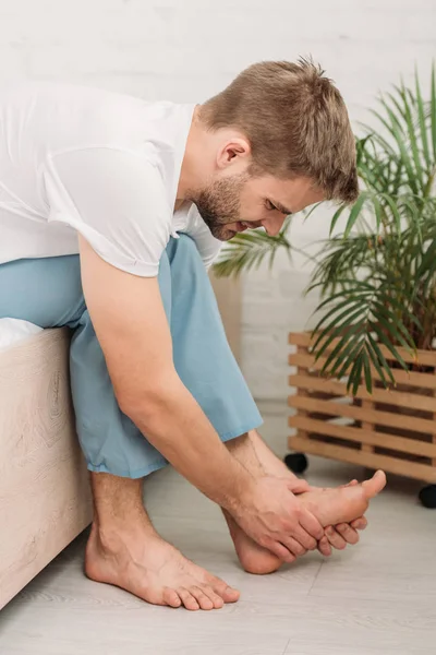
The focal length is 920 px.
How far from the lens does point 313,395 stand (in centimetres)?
219

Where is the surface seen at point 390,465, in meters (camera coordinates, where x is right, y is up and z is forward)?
(0.38, -0.30, 2.00)

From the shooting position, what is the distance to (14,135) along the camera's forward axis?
1406 mm

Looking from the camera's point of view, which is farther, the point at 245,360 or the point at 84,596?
the point at 245,360

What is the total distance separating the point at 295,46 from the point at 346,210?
517mm

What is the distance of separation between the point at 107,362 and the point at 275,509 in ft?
1.30

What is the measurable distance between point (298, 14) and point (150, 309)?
174 cm

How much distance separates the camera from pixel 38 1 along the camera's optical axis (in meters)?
2.88

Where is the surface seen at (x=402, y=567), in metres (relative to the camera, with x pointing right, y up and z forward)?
(0.33, -0.43, 1.63)

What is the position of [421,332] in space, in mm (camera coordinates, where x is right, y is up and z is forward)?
(450, -11, 2031)

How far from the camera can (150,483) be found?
2141 millimetres

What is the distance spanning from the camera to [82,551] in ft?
5.57

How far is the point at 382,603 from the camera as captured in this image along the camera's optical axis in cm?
147

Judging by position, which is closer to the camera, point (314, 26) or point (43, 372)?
point (43, 372)

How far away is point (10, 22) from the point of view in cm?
289

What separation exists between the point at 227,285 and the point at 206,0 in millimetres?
894

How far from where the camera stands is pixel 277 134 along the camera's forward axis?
4.62ft

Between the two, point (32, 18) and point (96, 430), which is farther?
point (32, 18)

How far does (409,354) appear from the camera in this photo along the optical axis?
1.98 m

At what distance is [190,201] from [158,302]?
259 mm

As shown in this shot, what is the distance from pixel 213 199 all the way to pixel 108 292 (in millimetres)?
273
